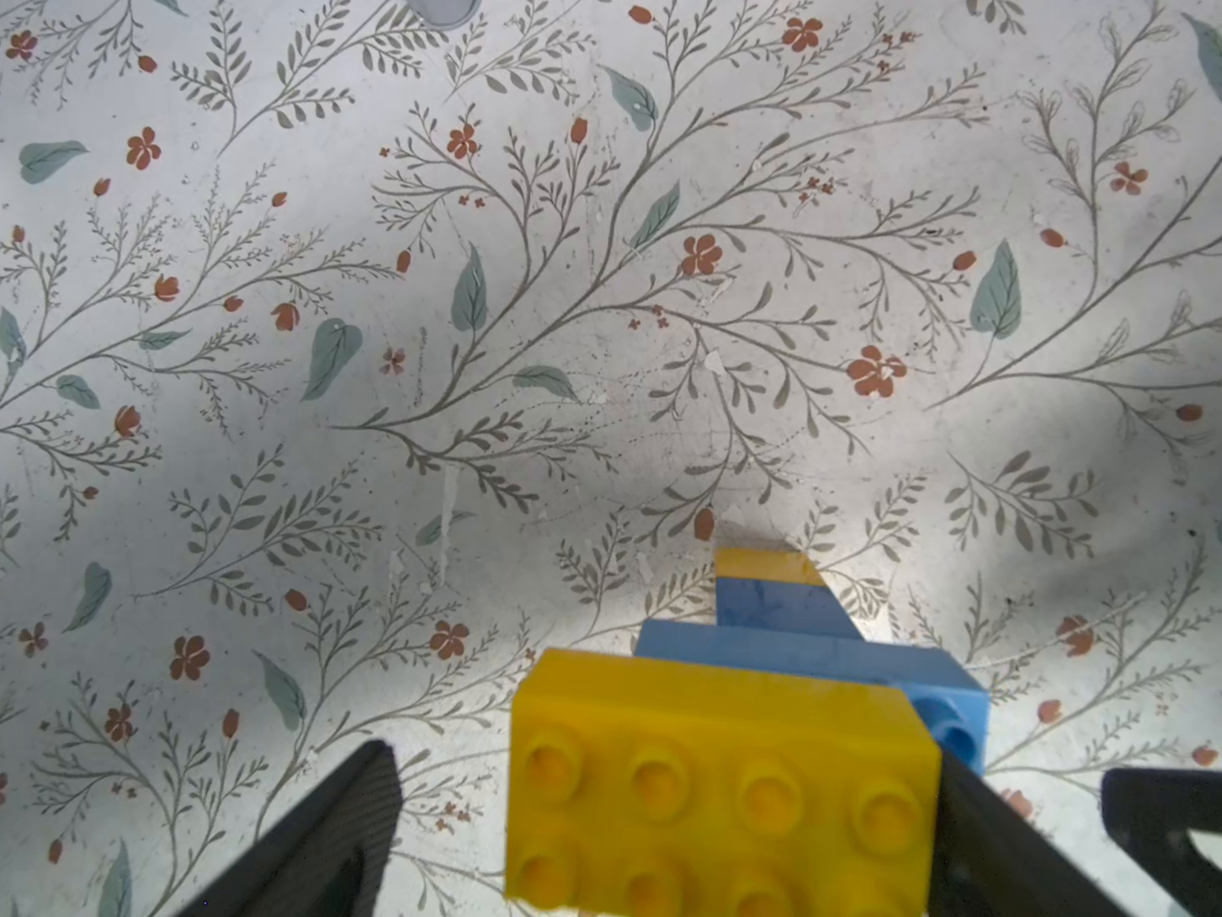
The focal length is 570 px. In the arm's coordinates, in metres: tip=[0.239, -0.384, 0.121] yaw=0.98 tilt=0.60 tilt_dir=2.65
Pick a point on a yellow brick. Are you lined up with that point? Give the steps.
Yellow brick: at (711, 827)
Spot straight below the gripper: (646, 767)
Offset right in the picture: about 0.011 m
Offset up in the picture: about -0.001 m
Picture right, in the arm's axes = (cos(yaw), sin(yaw)) = (cos(0.98), sin(0.98)) = (0.557, 0.830)
Picture up, in the arm's axes = (-sin(yaw), cos(yaw)) = (-0.830, 0.557)
Move = offset right * picture right + offset up * picture up = 0.011 * (0.557, 0.830) + (-0.001) * (-0.830, 0.557) = (0.007, 0.009) m
New position = tip + move = (0.239, -0.384) + (0.007, 0.009) = (0.246, -0.375) m
Distance to move = sqrt(0.007^2 + 0.009^2) = 0.011 m
Lined up (within 0.02 m)? 0.011 < 0.02, so yes
